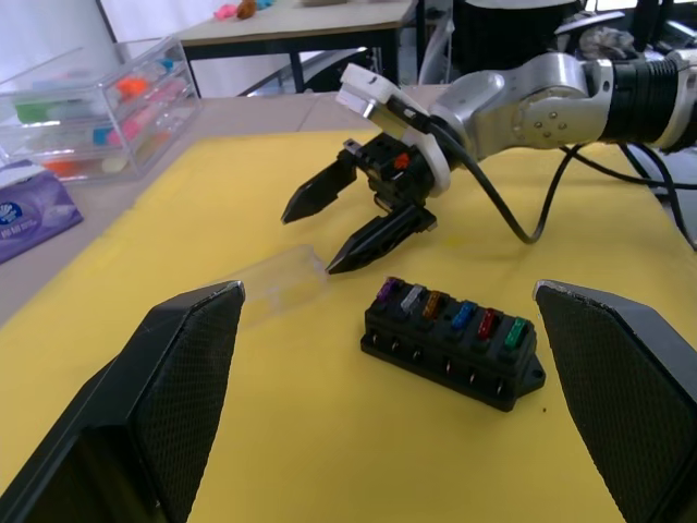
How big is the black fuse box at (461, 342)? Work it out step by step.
Real span ≈ 10.1 cm
Endpoints: (371, 304), (544, 378)
Span in pixels = √((544 - 371)² + (378 - 304)²) = 188 px
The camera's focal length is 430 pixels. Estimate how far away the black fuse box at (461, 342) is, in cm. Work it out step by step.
Distance from the camera = focal length · real span / span in pixels = 430 · 10.1 / 188 = 23.1 cm
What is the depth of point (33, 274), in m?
0.411
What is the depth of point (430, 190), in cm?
31.5
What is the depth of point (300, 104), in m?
0.710
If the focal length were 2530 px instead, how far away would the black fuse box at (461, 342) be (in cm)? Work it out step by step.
Distance from the camera = focal length · real span / span in pixels = 2530 · 10.1 / 188 = 135.9 cm
